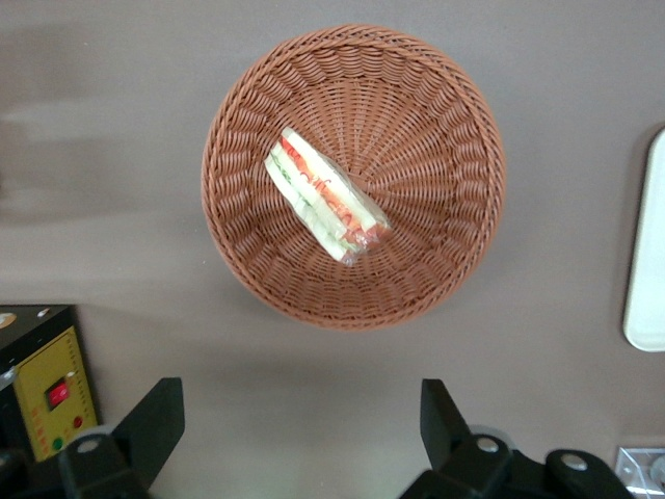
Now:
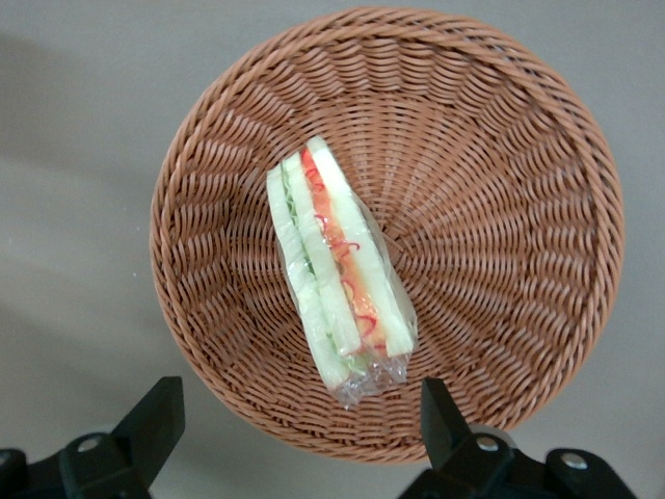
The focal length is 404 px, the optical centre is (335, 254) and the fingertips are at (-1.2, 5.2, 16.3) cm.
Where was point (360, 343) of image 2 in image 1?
[346, 230]
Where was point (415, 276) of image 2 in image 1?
[381, 193]
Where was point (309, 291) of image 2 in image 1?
[310, 215]
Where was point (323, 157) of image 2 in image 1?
[294, 138]
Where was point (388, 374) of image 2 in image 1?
[369, 242]
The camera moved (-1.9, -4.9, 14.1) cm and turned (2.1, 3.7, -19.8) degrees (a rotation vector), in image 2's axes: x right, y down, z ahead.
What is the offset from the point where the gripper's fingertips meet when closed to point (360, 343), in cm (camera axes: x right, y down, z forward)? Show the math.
Match in image 1: (346, 230)
Lens distortion: small
Corrected for the turn = (346, 230) rotated by (-2.1, -3.7, 19.8) degrees = (325, 245)
Shift in y = 245 - 343 = -98 px
Pixels from centre = 245 - 254 = -9 px
Depth = (focal length * move down - pixels from centre * move ahead) / shift = (404 * (-4.9) - (-9) * 14.1) / (-98) = (-1979.6 - (-126.9)) / (-98) = -1852.7 / (-98) = 18.9 cm
Right of the camera = (x - centre x) * depth / focal length = (360 - 335) * 18.9 / 404 = 1.2 cm
Down from the camera = (y - centre y) * depth / focal length = (343 - 254) * 18.9 / 404 = 4.2 cm
Offset = (right, down, depth) - fingertips = (1.2, 4.2, 18.9) - (-1.2, 5.2, 16.3) = (2.4, -1.0, 2.6) cm
Would closing now pinch that exact spot? no
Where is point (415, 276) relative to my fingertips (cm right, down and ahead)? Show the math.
Match in image 1: (381, 193)
Lens distortion: small
Corrected for the turn = (381, 193) rotated by (-2.1, -3.7, 19.8) degrees = (370, 223)
Shift in y = 223 - 276 = -53 px
Pixels from centre = 223 - 254 = -31 px
Depth = (focal length * move down - pixels from centre * move ahead) / shift = (404 * (-4.9) - (-31) * 14.1) / (-53) = (-1979.6 - (-437.1)) / (-53) = -1542.5 / (-53) = 29.1 cm
Right of the camera = (x - centre x) * depth / focal length = (415 - 335) * 29.1 / 404 = 5.8 cm
Down from the camera = (y - centre y) * depth / focal length = (276 - 254) * 29.1 / 404 = 1.6 cm
Offset = (right, down, depth) - fingertips = (5.8, 1.6, 29.1) - (-1.2, 5.2, 16.3) = (7.0, -3.6, 12.8) cm
Would closing now pinch that exact spot? no
